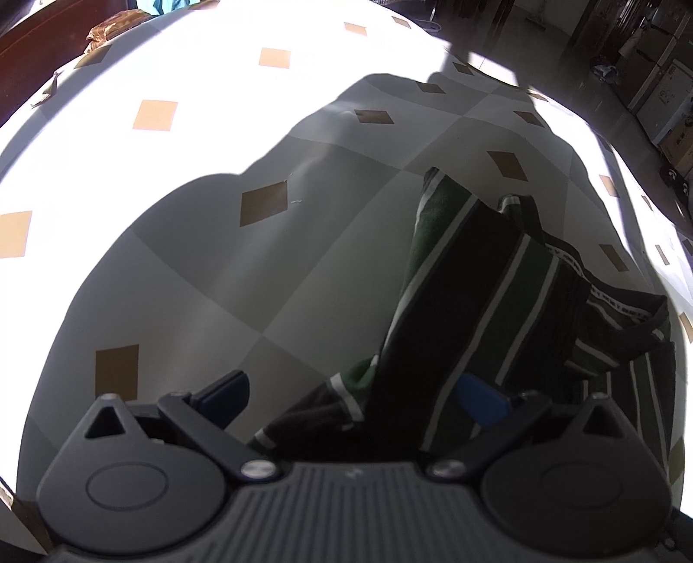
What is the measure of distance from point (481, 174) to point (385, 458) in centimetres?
26.5

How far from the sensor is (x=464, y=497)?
5.1cm

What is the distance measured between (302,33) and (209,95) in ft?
0.691

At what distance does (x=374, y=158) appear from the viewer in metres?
0.290

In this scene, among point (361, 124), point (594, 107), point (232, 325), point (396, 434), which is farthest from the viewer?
point (594, 107)

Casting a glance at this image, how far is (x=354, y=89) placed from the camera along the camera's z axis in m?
0.378

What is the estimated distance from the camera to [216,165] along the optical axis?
27.3 centimetres

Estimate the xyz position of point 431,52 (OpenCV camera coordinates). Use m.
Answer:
(0.158, -0.501, 0.506)

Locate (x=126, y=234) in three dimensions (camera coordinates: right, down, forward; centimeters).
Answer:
(-19.5, -5.4, 22.5)

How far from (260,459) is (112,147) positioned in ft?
1.039

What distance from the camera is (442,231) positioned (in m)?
0.216

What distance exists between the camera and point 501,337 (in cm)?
18.5

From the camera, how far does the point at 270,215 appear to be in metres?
0.259

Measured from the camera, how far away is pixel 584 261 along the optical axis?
267 millimetres

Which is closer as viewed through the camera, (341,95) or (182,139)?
(182,139)

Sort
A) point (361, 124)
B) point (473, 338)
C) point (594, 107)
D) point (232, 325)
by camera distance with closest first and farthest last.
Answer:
1. point (473, 338)
2. point (232, 325)
3. point (361, 124)
4. point (594, 107)

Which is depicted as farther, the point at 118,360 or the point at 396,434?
the point at 118,360

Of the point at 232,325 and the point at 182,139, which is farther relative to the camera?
the point at 182,139

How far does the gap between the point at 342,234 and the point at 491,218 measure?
0.370ft

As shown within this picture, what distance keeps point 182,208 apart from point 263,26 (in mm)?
331

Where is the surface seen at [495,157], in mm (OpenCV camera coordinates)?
(154, -152, 304)

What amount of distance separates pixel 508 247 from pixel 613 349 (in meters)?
0.128

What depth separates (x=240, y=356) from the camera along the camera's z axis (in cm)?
19.6
